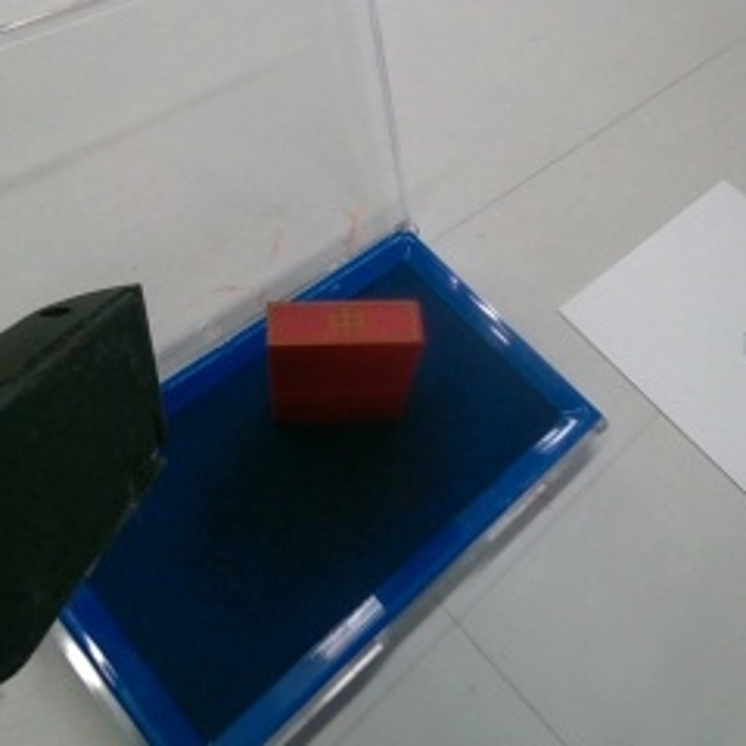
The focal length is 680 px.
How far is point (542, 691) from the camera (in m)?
0.17
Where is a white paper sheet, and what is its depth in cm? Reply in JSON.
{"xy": [716, 315], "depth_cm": 23.2}
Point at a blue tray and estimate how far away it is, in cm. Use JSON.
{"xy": [299, 526], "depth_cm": 16.2}
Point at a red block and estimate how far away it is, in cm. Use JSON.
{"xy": [343, 346], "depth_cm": 14.4}
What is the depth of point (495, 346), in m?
0.19
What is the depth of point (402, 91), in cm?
25.8
